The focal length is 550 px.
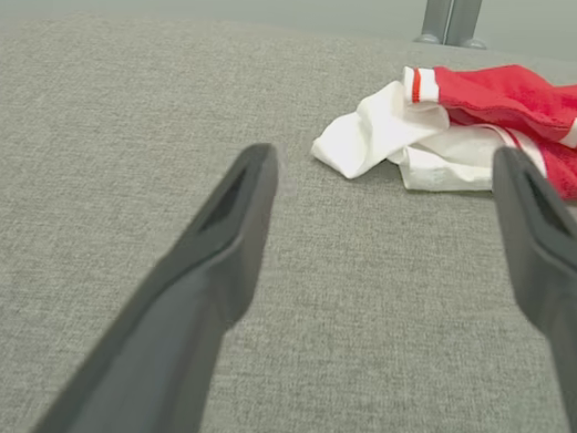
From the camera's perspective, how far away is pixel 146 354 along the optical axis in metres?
0.07

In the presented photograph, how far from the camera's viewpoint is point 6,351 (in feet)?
0.66

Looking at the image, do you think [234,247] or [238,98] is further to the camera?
[238,98]

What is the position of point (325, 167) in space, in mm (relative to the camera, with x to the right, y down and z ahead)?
(18, -24, 268)

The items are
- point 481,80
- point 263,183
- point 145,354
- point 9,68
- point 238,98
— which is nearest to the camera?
point 145,354

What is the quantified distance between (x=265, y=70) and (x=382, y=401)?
224 mm

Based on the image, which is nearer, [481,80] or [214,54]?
[481,80]

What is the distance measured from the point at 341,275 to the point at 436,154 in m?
0.08

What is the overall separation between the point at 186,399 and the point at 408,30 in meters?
0.70

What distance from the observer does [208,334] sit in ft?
0.26

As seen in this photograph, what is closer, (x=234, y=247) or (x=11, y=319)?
(x=234, y=247)

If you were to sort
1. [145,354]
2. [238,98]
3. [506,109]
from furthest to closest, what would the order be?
[238,98] > [506,109] > [145,354]

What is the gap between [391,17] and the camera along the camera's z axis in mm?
682

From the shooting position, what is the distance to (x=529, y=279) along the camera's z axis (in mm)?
81

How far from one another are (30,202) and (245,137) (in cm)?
10.0

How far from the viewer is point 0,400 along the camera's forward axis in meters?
0.19

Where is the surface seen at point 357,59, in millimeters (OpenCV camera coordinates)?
(47, -109, 362)

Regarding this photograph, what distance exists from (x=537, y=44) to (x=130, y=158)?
2.006 feet

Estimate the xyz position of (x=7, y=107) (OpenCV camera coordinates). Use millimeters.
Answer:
(-150, -59, 306)

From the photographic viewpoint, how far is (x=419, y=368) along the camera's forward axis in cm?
19.5

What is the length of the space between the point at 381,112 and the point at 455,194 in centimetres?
5.4

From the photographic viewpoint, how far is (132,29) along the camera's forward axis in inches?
15.52

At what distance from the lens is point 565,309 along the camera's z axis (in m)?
0.07
